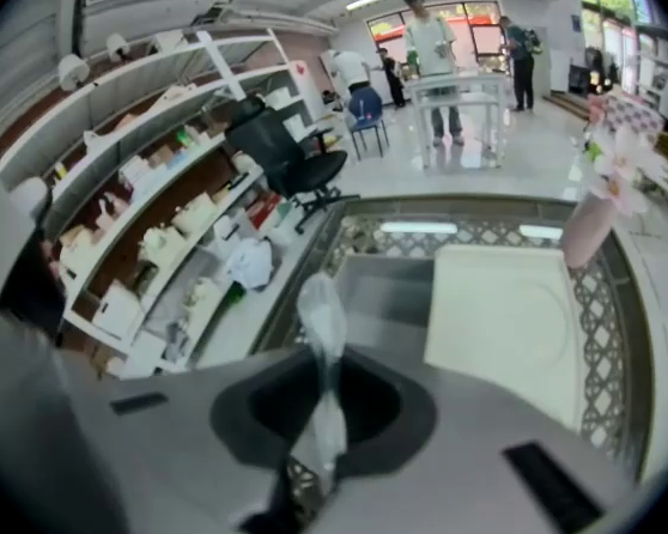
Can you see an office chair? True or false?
true

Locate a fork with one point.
I don't see the fork anywhere in the frame.

